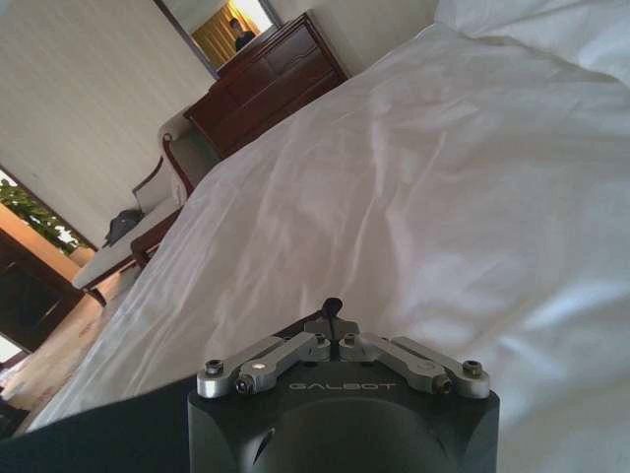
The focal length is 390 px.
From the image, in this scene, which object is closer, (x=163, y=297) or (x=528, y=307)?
(x=528, y=307)

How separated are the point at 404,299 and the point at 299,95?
8.662 ft

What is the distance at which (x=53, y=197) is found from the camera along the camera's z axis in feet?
12.833

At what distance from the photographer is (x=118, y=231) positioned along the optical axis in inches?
144.41

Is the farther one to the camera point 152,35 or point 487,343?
point 152,35

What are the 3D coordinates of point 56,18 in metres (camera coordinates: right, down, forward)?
(-2.001, -1.752, 3.019)

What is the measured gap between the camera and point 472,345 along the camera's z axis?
0.286 metres

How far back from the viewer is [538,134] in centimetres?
40.6

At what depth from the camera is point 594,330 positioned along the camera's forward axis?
0.237m

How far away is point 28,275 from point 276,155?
177.76 inches

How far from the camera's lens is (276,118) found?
286.5 cm

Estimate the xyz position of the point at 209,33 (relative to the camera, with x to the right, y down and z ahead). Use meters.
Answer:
(-0.777, -1.593, 2.946)

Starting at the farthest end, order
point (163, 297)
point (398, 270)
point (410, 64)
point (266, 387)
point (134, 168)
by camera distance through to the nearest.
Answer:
point (134, 168) > point (410, 64) > point (163, 297) > point (398, 270) > point (266, 387)

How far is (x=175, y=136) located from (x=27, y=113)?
1785mm

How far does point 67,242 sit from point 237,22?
3.781 meters

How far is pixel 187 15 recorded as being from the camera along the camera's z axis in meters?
3.080

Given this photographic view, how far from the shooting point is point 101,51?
3130 mm
